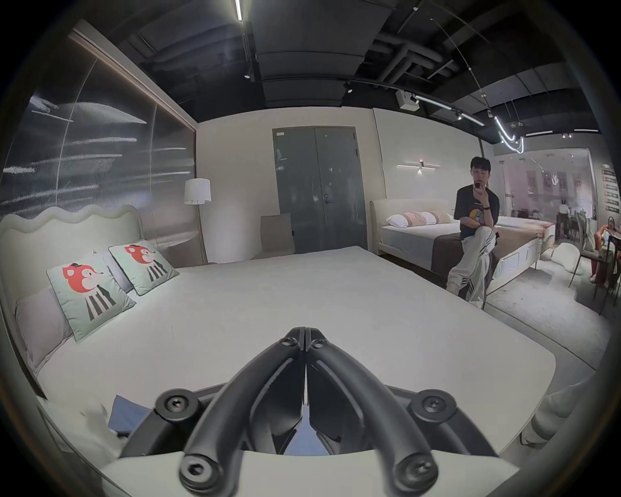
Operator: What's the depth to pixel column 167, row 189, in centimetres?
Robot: 178.8 cm
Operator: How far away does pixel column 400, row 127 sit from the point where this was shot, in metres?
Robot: 2.808 m
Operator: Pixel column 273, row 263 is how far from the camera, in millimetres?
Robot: 1242 mm
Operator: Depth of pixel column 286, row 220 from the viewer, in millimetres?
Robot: 2093 mm
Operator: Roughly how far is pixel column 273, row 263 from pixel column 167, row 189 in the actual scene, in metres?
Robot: 1.851 m
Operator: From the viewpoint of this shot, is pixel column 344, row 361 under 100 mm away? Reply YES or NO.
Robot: YES
